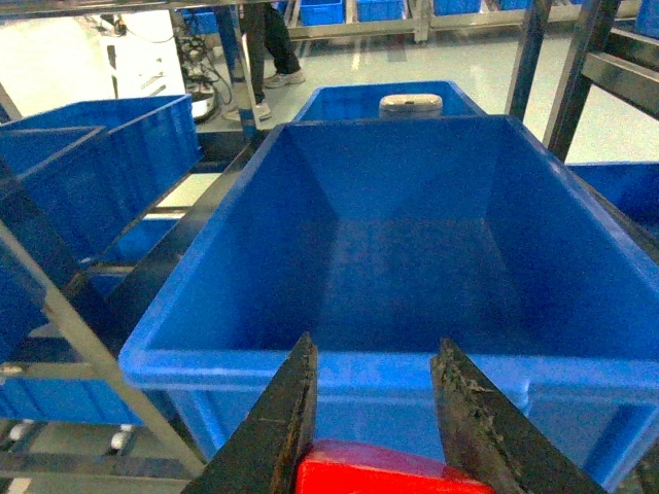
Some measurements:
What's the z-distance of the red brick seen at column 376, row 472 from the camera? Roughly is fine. 7 centimeters.
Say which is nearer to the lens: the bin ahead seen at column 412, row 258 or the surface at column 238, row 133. The bin ahead seen at column 412, row 258.
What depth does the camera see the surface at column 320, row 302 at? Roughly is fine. 54 centimeters.
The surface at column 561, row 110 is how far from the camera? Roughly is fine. 92 centimeters.
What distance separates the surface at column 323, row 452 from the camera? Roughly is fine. 8 centimeters.
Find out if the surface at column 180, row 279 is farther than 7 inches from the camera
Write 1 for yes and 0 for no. 1
